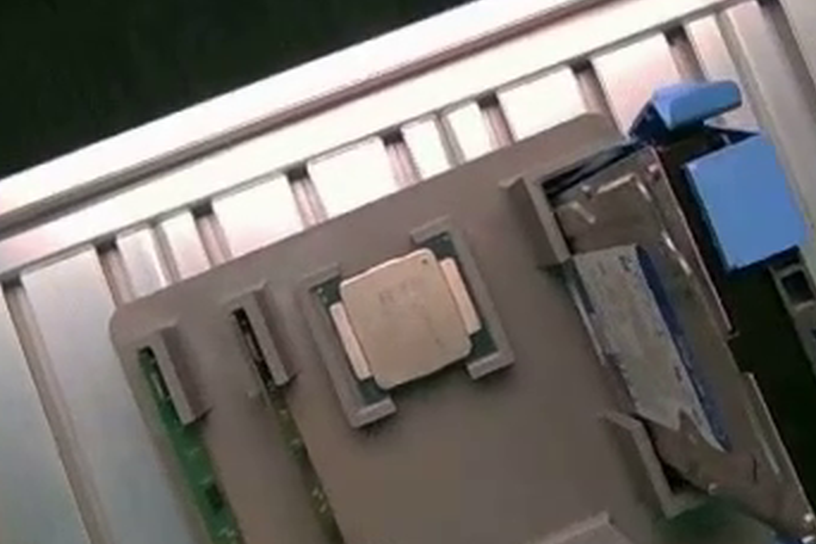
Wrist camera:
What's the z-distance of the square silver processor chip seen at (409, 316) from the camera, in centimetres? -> 34.2
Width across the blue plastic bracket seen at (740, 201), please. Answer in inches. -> 0.8
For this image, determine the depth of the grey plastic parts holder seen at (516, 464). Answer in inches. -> 13.8
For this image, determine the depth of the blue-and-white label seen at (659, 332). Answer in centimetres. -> 25.9
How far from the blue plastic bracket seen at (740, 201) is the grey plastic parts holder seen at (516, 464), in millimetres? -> 175
